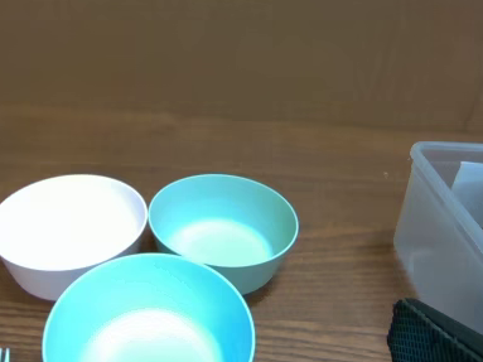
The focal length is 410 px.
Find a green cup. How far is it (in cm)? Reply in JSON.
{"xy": [223, 221], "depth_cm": 38.6}
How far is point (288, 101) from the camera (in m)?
0.602
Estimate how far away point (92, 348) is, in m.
0.262
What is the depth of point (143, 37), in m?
0.569
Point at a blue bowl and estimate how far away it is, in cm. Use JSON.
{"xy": [148, 334], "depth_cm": 27.7}
